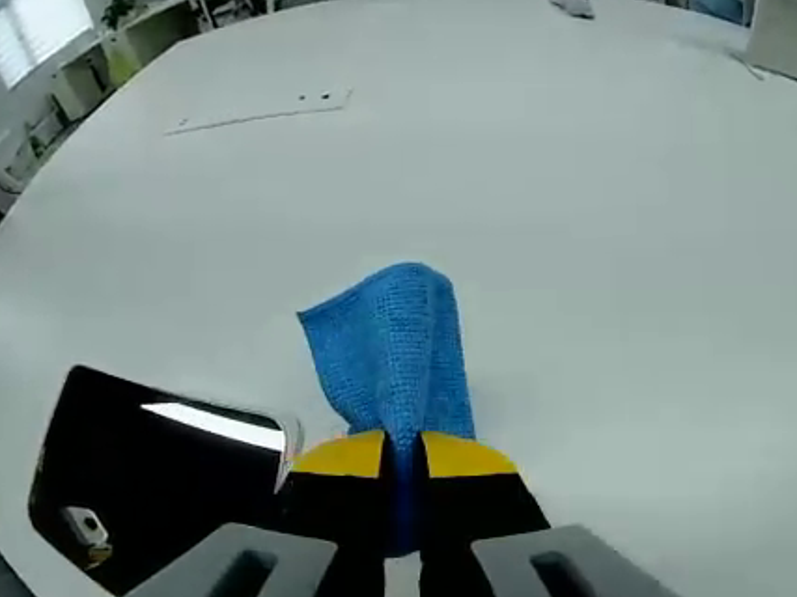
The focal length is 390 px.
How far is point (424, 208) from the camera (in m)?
0.306
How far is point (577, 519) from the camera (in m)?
0.152
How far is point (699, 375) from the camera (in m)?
0.182
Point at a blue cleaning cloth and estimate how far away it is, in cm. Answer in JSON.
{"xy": [387, 353], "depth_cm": 11.9}
